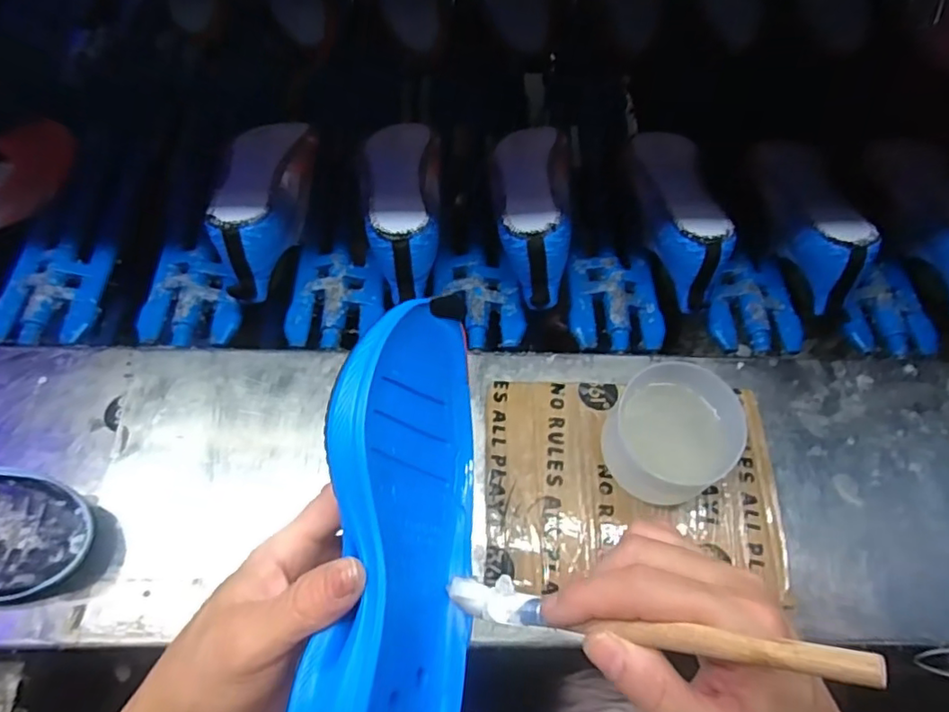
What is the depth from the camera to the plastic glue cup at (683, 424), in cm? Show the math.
Edges: (601, 433), (747, 433)
Actual span across the line of sight ≈ 11.2 cm
Span in the image = 747 - 601 = 146 px
Focal length ≈ 590 px
Depth = focal length · actual span / span in the image = 590 · 11.2 / 146 = 45.3 cm
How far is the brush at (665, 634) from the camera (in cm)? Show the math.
Edges: (447, 590), (886, 667)
Actual span across the line of sight ≈ 18.5 cm
Span in the image = √((886 - 447)² + (667 - 590)²) = 446 px
Depth = focal length · actual span / span in the image = 590 · 18.5 / 446 = 24.5 cm
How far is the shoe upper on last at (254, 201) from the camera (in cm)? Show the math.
Edges: (299, 122), (240, 301)
Actual span across the line of sight ≈ 19.0 cm
Span in the image = √((299 - 240)² + (301 - 122)²) = 188 px
Depth = focal length · actual span / span in the image = 590 · 19.0 / 188 = 59.6 cm
